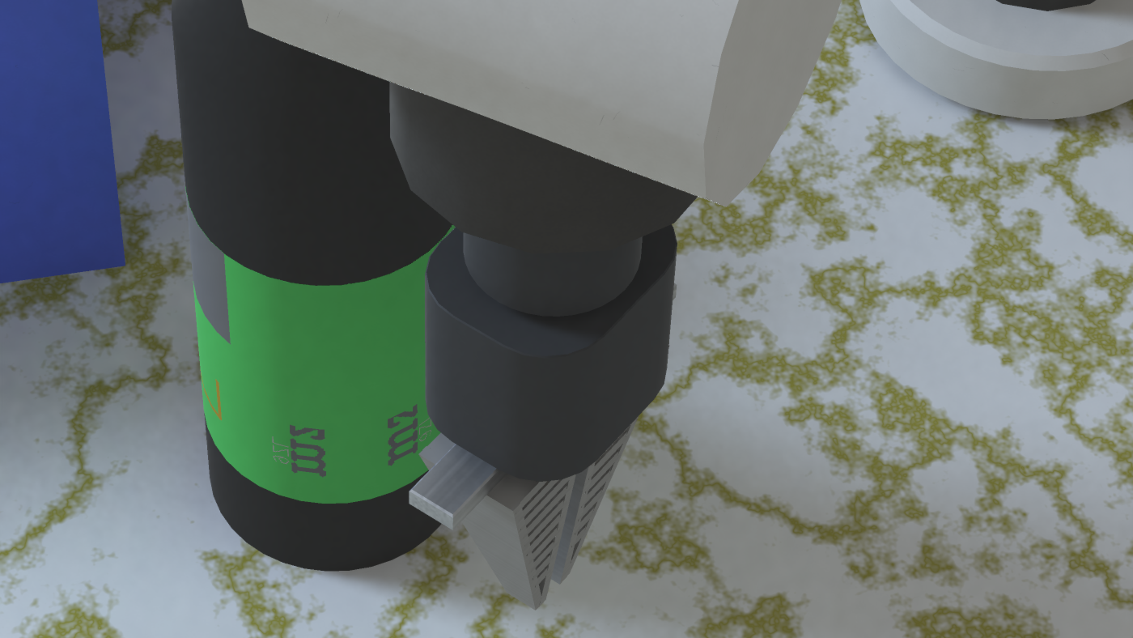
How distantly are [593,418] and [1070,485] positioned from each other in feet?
1.352

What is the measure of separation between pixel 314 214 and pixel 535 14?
336mm

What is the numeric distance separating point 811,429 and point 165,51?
29.6cm

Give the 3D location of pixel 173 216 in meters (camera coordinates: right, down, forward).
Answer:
(-0.144, -0.038, 1.265)

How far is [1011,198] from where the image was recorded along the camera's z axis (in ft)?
4.210

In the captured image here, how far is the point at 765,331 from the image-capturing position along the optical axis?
4.070ft

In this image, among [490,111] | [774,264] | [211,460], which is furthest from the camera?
[774,264]

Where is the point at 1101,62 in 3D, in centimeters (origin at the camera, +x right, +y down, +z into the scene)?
(19.9, -9.6, 128.4)

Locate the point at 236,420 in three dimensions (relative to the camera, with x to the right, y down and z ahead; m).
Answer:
(-0.108, 0.033, 1.122)

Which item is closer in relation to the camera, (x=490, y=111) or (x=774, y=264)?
(x=490, y=111)

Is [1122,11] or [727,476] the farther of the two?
[1122,11]

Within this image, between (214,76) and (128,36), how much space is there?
1.100 ft

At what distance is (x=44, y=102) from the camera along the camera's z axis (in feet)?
3.849

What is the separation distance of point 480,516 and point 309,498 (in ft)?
0.915

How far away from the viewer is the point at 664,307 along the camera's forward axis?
0.832 m

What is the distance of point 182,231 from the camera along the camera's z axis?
1260mm

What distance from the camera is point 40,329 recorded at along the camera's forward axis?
123.0 cm

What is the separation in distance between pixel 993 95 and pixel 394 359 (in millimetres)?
315

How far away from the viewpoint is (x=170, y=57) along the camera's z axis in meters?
1.313

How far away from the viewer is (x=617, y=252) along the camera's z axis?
0.799 m

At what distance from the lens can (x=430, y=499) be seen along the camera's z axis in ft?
2.736

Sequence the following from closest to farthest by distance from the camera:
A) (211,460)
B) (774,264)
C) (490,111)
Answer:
(490,111) → (211,460) → (774,264)

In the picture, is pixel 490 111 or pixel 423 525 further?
pixel 423 525
